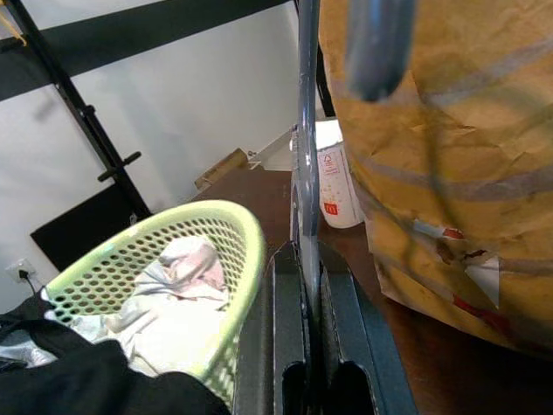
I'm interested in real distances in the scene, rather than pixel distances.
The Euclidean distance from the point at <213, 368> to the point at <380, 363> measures 17.7 cm.
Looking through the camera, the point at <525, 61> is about 12.6 cm away.
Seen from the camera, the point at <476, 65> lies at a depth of 13.5 cm.
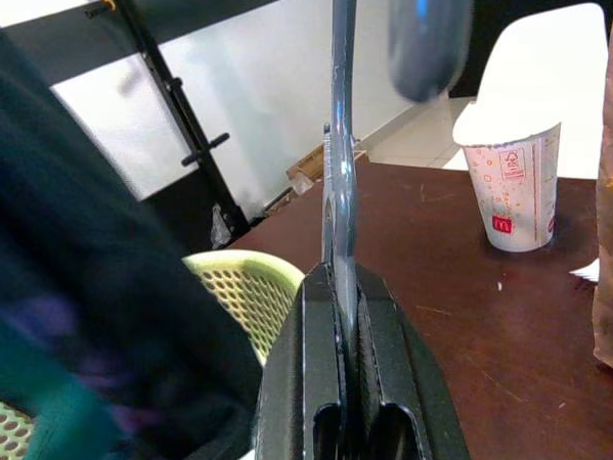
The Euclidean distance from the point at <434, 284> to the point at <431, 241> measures 7.0 cm.
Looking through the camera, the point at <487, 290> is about 37.5 cm away.
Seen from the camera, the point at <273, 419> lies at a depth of 6.7 cm.
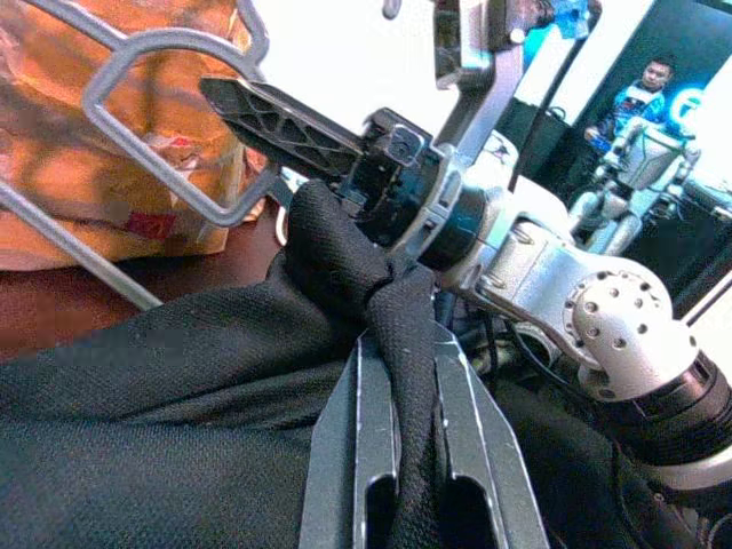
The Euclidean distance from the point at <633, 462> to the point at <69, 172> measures 36.3 cm.
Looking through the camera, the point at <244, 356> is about 10.5 cm away.
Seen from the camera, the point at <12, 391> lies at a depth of 9.8 cm.
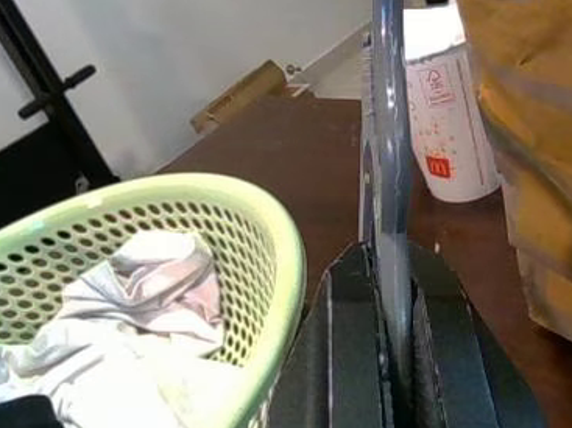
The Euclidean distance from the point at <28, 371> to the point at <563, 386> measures 31.2 cm.
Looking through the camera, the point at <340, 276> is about 9.0 cm away.
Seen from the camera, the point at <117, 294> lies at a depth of 42.5 cm.
